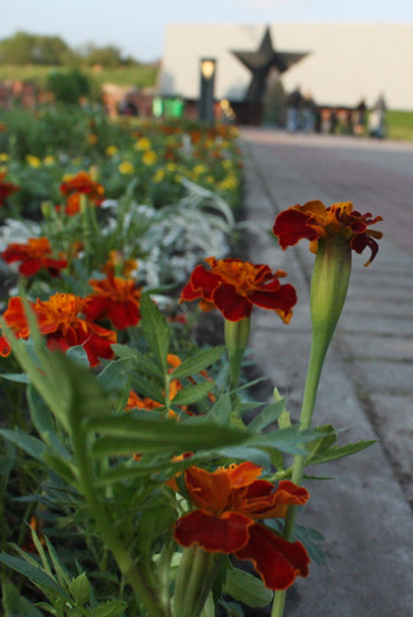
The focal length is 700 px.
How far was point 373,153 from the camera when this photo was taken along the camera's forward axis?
12970 mm

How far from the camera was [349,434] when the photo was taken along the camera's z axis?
1516mm

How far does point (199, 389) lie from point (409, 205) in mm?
5319

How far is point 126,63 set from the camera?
1926 inches

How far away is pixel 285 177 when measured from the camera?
23.2ft

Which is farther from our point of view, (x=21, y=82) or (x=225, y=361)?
(x=21, y=82)

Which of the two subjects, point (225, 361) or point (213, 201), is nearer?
point (225, 361)

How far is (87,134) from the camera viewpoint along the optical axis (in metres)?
4.95

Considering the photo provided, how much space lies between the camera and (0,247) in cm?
202

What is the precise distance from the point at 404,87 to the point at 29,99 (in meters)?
17.2

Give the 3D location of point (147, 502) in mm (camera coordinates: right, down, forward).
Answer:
(-36, 118, 430)

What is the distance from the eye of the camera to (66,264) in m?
1.34

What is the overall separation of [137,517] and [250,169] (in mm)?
7689

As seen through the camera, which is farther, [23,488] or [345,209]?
[23,488]

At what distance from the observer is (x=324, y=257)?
21.7 inches

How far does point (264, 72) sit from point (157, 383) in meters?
27.5

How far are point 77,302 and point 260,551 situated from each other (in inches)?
13.9

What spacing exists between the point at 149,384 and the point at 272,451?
0.55 ft

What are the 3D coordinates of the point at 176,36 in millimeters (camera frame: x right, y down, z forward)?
(-1188, -10608, 27168)

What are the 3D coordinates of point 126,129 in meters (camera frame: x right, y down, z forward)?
(-0.70, -1.56, 6.11)

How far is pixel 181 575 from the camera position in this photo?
44 centimetres

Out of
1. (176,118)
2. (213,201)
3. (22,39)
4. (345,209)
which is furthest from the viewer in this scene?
(22,39)

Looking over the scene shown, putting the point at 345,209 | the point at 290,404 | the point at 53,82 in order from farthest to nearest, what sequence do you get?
the point at 53,82
the point at 290,404
the point at 345,209
